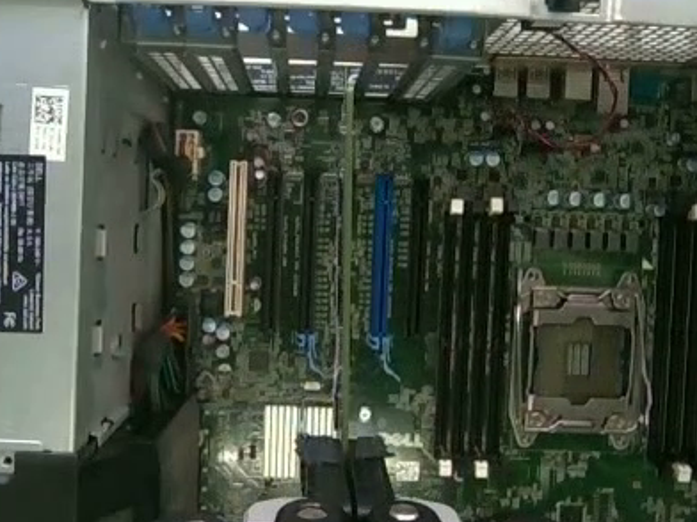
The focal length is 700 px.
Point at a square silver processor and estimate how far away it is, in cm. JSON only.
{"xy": [582, 338], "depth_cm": 39.9}
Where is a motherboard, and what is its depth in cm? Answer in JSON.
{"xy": [479, 277], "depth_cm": 39.8}
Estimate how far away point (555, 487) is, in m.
0.403
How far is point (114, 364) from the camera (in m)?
0.305
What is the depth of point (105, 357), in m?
0.292
